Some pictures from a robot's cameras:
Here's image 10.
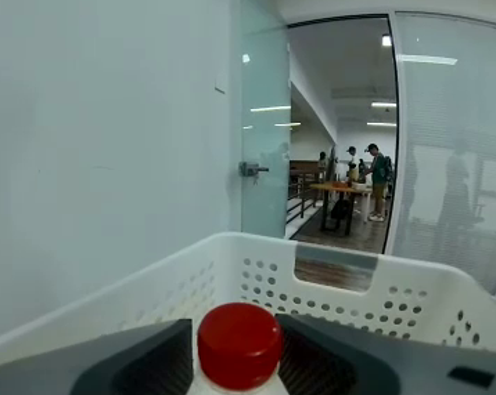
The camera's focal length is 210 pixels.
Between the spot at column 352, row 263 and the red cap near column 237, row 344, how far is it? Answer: Around 15.9 centimeters
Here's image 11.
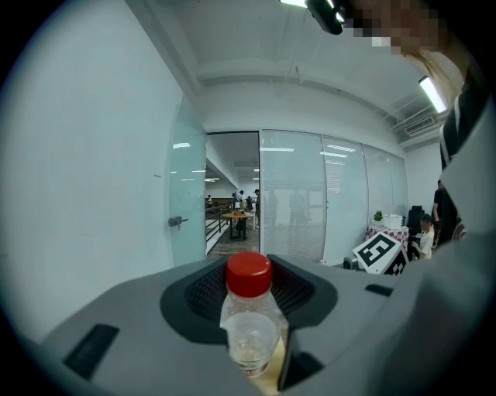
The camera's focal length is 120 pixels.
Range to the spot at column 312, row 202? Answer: Around 178.5 centimeters
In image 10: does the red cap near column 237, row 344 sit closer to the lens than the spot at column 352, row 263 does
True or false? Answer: True
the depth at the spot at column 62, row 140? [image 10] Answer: Around 41.5 centimeters
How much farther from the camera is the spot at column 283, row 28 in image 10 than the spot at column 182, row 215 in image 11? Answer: 38.6 centimeters
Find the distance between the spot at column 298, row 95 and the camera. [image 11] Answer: Around 173.5 centimeters
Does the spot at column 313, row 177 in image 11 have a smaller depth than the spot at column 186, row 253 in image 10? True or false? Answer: False
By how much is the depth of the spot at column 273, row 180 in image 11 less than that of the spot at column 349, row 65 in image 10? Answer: 63.5 centimeters
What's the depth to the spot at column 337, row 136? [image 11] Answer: Around 176.2 centimeters
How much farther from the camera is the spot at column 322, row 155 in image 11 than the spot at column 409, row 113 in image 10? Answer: 43.5 centimeters
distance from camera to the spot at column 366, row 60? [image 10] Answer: Around 216.7 centimeters
